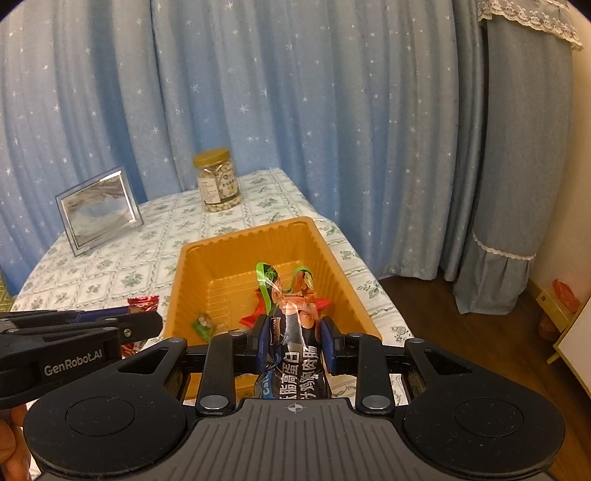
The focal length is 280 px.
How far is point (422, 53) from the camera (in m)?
0.813
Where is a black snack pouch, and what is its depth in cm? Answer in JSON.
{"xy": [291, 355], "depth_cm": 11.8}
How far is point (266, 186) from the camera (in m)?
0.742
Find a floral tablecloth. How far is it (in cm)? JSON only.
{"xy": [155, 236], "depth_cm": 60.2}
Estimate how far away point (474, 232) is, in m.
1.106
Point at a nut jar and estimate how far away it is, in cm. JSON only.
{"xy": [218, 181], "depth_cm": 62.4}
